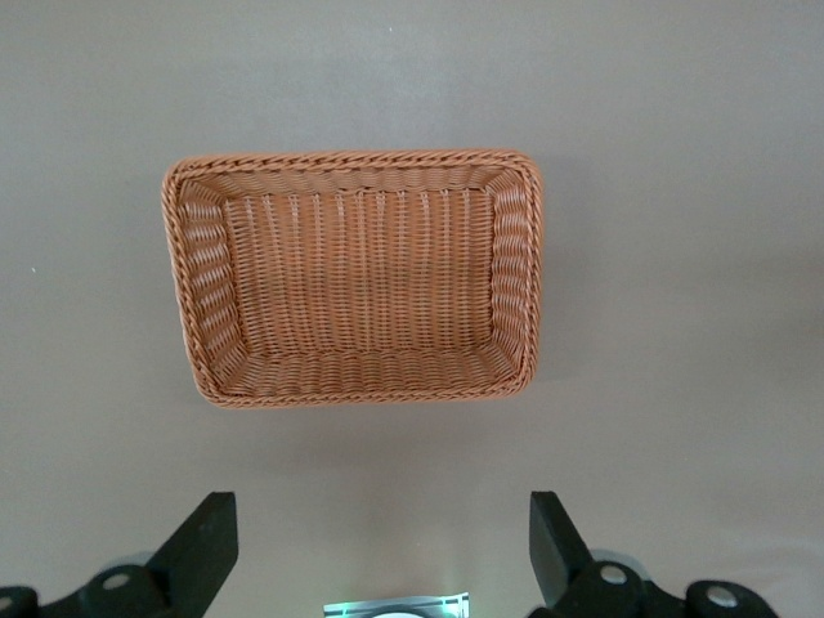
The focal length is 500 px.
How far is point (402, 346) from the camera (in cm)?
55.4
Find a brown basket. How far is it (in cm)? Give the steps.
Location: (527, 276)
Opposite edges: (175, 283), (539, 271)
Size in the image = sqrt((539 - 175)**2 + (283 - 271)**2) = 364 px
Physical size ~ 34.2 cm
Depth = focal length * physical size / size in the image = 500 * 34.2 / 364 = 47.0 cm
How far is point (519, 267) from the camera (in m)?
0.493
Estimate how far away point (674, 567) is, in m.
0.669
